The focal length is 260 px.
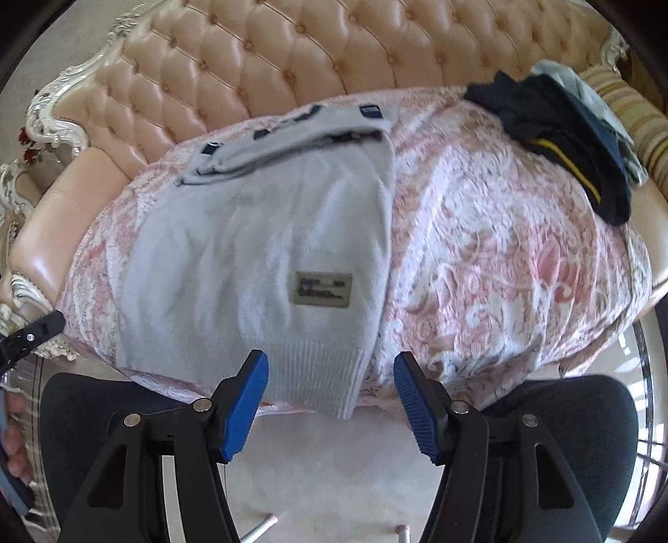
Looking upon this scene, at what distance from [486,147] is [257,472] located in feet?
2.782

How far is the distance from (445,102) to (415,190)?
292 mm

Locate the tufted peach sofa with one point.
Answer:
(292, 50)

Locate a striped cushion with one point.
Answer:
[638, 121]

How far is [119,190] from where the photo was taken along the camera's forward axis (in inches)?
23.56

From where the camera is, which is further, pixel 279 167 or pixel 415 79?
pixel 415 79

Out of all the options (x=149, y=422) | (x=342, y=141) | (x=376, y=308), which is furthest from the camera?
(x=342, y=141)

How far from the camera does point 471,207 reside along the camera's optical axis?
196 millimetres

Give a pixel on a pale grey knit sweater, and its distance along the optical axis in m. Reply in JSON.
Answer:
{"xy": [259, 250], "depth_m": 0.217}

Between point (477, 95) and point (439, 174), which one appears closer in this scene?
point (439, 174)

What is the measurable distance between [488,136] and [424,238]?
211 millimetres

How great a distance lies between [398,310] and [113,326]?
0.336 meters

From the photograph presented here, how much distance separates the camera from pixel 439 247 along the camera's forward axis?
188mm

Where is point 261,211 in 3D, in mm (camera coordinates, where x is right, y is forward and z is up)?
(-69, 247, 78)

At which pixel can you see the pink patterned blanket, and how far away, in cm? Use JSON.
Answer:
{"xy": [501, 250], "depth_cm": 17.7}

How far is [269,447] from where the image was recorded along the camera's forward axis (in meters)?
0.594

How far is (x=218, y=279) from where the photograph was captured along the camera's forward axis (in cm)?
22.4

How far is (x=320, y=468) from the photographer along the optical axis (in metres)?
0.549

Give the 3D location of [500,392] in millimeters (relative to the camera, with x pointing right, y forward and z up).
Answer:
(157, 186, -95)

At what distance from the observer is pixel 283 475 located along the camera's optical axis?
1.810 ft

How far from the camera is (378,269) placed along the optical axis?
0.595 ft

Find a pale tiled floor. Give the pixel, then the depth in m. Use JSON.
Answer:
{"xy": [334, 459], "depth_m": 0.554}
